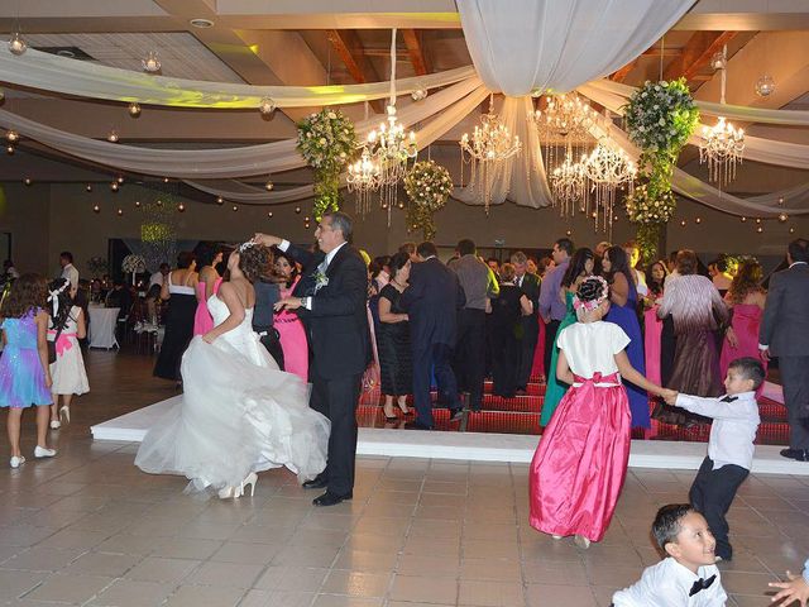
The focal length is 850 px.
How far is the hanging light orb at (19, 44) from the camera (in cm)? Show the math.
Edges: (17, 32), (17, 55)
Physical size ≈ 16.2 cm
Size in pixels = 55 − 32 = 23 px
Depth = focal length × physical size / size in pixels = 850 × 16.2 / 23 = 598.7 cm
